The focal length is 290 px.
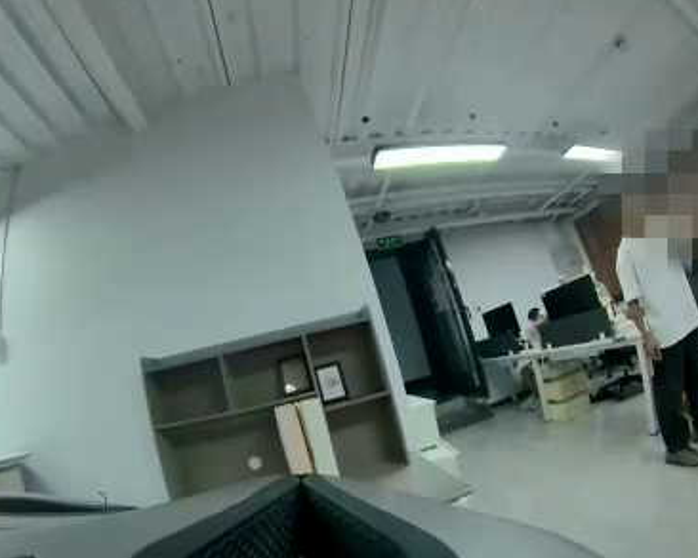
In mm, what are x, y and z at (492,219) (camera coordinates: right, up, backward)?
(2135, 916, -4207)

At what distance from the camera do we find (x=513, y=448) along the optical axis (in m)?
2.142

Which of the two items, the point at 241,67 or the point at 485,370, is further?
the point at 485,370

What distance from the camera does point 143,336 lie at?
1006 millimetres

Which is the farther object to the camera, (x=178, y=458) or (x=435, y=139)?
(x=435, y=139)

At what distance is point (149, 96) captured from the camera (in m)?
1.392

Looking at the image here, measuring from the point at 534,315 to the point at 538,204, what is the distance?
2.079 m

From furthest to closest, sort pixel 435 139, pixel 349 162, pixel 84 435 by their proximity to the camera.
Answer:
pixel 435 139 → pixel 349 162 → pixel 84 435

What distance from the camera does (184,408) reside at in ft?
3.073

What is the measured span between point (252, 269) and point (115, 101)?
1.222 m

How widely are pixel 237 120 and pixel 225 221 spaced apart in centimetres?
65.6

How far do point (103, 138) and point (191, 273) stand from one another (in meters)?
1.180

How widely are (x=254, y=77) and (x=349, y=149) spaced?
3.223 feet

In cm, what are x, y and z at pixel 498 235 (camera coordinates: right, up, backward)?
(231.6, 72.4, -437.5)

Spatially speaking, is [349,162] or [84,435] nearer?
[84,435]

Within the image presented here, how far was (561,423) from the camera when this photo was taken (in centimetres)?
231.7

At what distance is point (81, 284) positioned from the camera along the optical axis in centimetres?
103.3

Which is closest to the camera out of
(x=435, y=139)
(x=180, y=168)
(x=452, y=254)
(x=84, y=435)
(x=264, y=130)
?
(x=84, y=435)

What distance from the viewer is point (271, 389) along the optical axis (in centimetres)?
102.4

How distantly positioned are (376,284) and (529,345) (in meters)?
2.195

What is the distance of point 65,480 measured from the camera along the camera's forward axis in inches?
28.00

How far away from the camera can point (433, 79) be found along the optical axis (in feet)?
6.533

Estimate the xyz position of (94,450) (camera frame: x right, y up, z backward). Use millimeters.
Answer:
(-1063, -686, -796)
